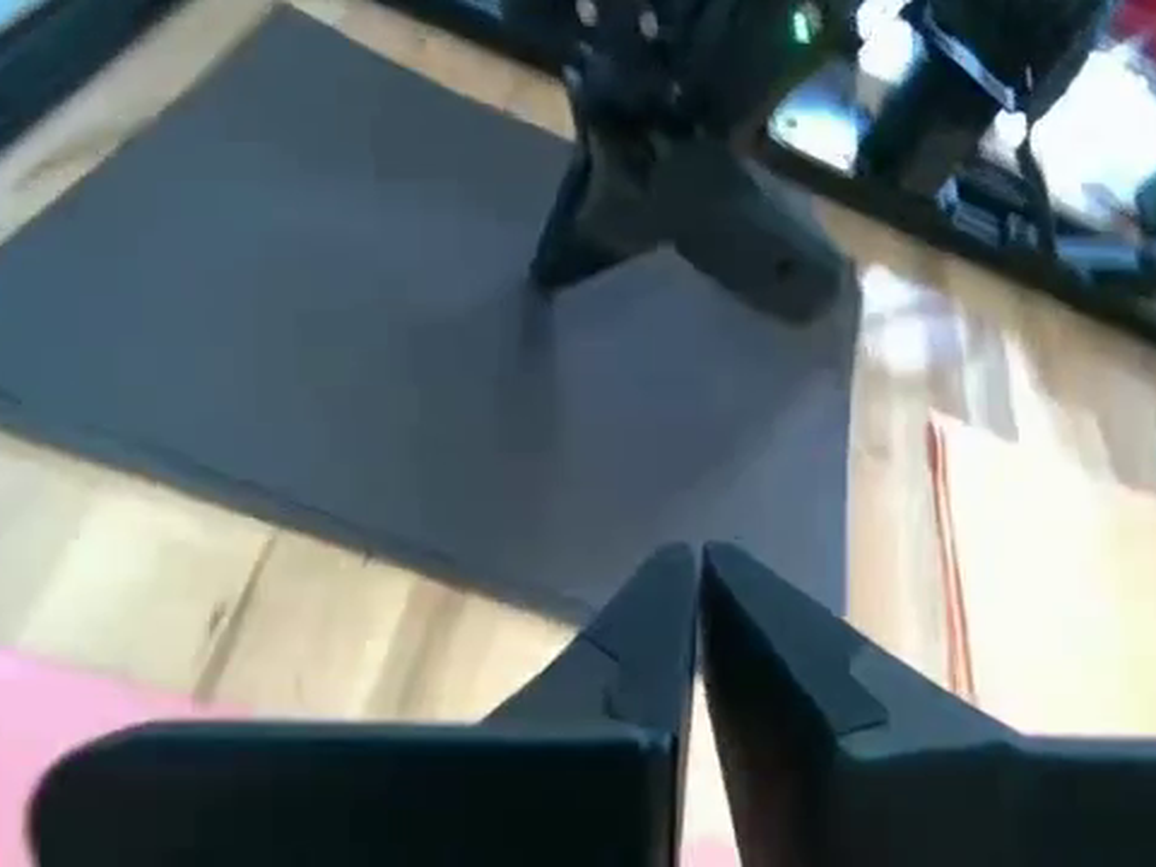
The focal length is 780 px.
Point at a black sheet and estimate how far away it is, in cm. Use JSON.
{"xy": [258, 323], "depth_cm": 25.6}
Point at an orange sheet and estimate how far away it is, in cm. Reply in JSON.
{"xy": [1145, 624], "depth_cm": 32.6}
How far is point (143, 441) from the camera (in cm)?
22.4
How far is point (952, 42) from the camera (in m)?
0.36
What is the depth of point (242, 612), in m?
0.21
